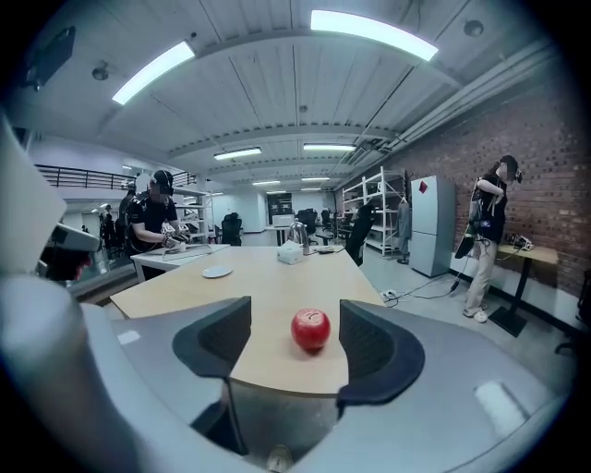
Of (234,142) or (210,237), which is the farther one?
(210,237)

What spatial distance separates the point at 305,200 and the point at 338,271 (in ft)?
16.421

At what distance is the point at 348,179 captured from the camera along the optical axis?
4.885 metres

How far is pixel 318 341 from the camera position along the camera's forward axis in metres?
0.209

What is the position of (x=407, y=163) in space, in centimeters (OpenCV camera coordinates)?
(250.5, -155.0, 247.3)

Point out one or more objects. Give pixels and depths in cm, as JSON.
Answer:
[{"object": "glossy round red apple", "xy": [311, 329], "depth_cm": 21.5}]

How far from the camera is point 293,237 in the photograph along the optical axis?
0.875 m

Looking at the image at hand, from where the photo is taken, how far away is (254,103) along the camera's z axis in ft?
5.736

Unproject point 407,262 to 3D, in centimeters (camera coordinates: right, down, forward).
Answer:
(214.9, 60.0, 225.6)

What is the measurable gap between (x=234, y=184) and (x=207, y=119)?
3218 mm

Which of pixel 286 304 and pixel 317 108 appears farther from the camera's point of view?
pixel 317 108

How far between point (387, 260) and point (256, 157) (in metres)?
4.527

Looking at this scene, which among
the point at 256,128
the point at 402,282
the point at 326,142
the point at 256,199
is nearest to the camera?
the point at 402,282

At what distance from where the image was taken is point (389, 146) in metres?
2.547

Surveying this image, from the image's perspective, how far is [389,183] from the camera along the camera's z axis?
324.6cm

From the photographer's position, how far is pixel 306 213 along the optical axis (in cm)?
461.1

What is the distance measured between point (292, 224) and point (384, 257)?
9.173 ft

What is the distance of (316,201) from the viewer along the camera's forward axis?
213.17 inches
